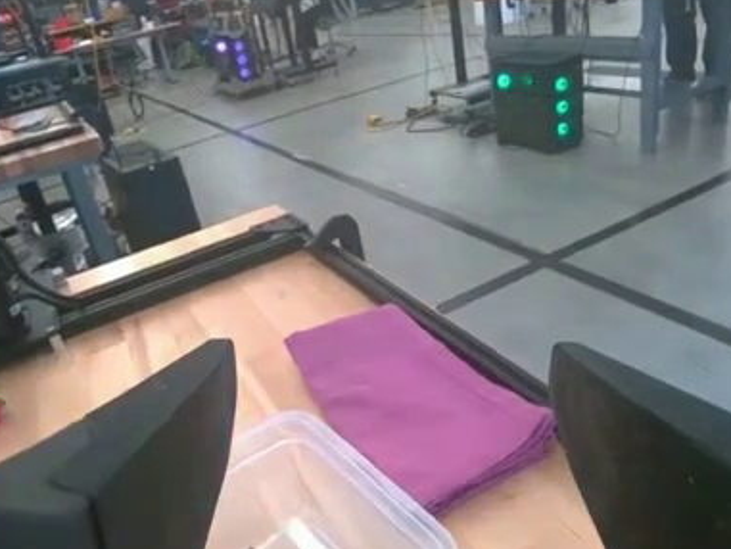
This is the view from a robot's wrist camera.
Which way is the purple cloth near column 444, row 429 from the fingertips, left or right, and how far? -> right by 62 millimeters
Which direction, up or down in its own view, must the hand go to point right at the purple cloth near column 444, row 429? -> down
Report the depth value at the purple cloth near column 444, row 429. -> 439 millimeters
